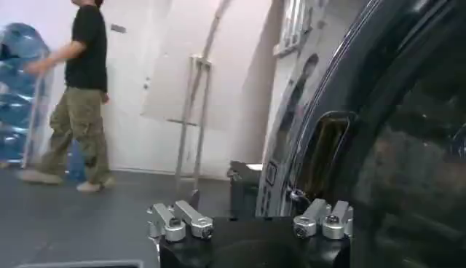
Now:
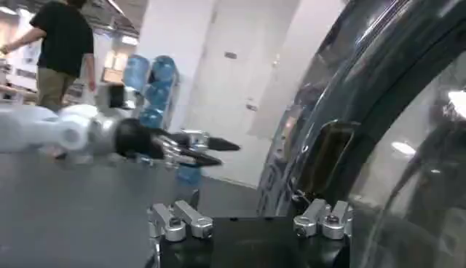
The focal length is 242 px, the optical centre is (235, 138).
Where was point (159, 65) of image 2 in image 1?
[13, 35]
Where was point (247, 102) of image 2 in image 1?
[144, 81]
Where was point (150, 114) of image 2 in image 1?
[10, 102]
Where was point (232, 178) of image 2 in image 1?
[137, 166]
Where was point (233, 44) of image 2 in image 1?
[122, 16]
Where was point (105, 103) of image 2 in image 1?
out of view
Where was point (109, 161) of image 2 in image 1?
out of view
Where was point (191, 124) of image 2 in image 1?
hidden
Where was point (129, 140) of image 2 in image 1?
out of view
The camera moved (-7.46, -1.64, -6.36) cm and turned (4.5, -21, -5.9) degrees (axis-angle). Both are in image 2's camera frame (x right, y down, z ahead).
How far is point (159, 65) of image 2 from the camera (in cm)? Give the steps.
Same point in image 1: (13, 35)
Lens distortion: small
Without the rotation = (13, 35) rotated by (-4.5, 21, 5.9) degrees = (150, 62)
Parallax in x = 150 − 159 = -9 px, too small to triangulate
Depth ≈ 274.9 cm
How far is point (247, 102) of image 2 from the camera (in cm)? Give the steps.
Same point in image 1: (144, 81)
Lens distortion: small
Without the rotation = (144, 81) rotated by (-4.5, 21, 5.9) degrees = (242, 100)
Parallax in x = 242 − 247 = -5 px, too small to triangulate
Depth ≈ 326.7 cm
